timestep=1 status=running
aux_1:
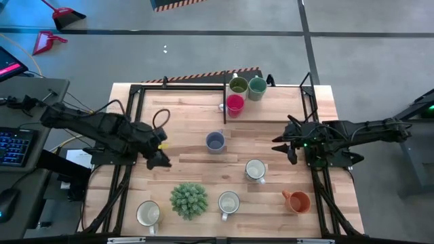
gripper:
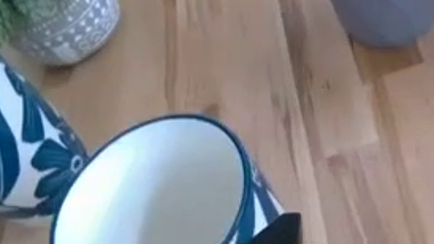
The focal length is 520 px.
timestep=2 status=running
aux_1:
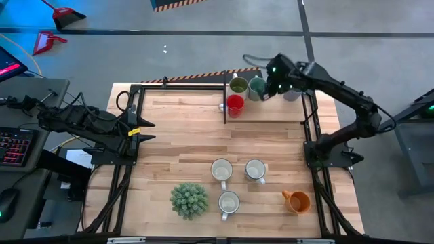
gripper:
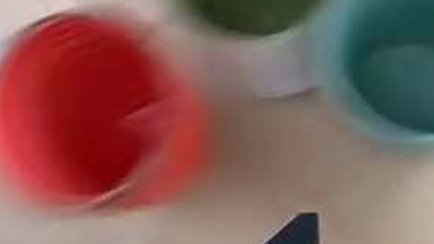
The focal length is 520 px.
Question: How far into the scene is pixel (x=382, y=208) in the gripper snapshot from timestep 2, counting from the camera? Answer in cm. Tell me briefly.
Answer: Approximately 29.2 centimeters.

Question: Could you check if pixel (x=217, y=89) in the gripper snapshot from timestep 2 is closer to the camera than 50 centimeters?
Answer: Yes

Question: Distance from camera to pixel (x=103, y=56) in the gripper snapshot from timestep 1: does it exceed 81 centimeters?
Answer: No

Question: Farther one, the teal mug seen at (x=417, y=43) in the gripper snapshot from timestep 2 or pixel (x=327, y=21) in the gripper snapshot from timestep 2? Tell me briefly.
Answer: The teal mug seen at (x=417, y=43) in the gripper snapshot from timestep 2 is further.

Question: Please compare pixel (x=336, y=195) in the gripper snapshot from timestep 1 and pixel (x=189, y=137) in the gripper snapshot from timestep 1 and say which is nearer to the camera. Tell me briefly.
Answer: Pixel (x=189, y=137) in the gripper snapshot from timestep 1, I think.

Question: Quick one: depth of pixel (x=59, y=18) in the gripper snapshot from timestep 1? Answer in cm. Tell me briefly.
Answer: I'd say 42.2 centimeters.

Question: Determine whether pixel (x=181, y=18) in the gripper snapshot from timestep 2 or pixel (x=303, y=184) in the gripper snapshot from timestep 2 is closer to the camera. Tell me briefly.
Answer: Pixel (x=181, y=18) in the gripper snapshot from timestep 2 is closest.

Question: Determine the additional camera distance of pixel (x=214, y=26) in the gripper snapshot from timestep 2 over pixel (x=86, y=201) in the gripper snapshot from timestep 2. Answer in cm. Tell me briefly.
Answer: I'd say 10.0 centimeters.

